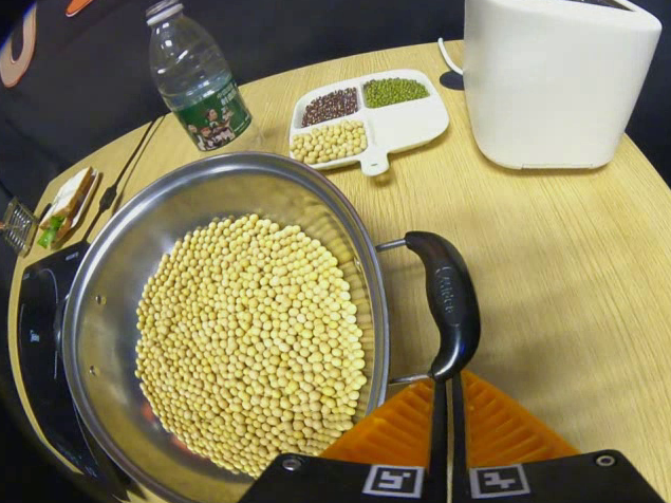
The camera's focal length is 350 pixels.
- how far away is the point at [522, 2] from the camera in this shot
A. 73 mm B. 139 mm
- B
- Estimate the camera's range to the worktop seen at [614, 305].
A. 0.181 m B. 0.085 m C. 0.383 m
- A
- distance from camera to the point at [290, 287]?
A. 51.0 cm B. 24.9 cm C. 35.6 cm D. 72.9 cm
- B
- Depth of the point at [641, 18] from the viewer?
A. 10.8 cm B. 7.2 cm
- A
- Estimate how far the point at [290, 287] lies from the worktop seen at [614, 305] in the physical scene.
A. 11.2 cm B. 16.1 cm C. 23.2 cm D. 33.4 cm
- C
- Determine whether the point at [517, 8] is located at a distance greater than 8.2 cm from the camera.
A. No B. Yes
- B
